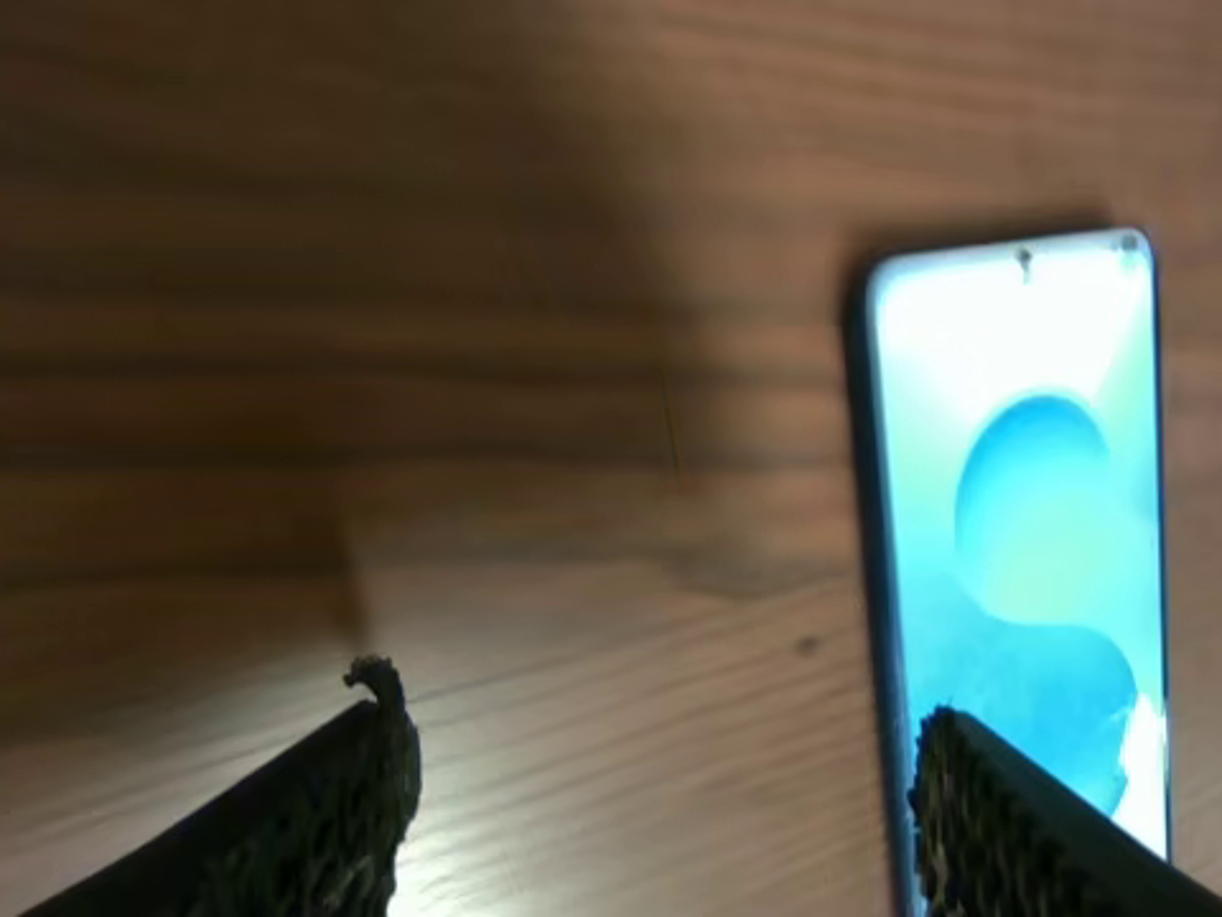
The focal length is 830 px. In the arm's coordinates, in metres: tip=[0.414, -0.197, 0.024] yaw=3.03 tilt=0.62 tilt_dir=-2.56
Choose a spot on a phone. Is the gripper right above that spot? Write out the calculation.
Phone: at (1004, 332)
Spot straight below the gripper: (558, 671)
Error right in the image ≈ 0.079 m
Error up in the image ≈ 0.053 m
Image right, in the arm's axes = (cos(yaw), sin(yaw)) = (cos(3.03), sin(3.03)) = (-0.994, 0.111)
Image up, in the arm's axes = (-sin(yaw), cos(yaw)) = (-0.111, -0.994)
Move = error right × image right + error up × image up = 0.079 × (-0.994, 0.111) + 0.053 × (-0.111, -0.994) = (-0.084, -0.044) m
Goal = tip + move = (0.414, -0.197) + (-0.084, -0.044) = (0.330, -0.241) m
Length of the move = √((-0.084)² + (-0.044)²) = 0.095 m
Lined up (within 0.02 m)? 0.095 ≥ 0.02, so no
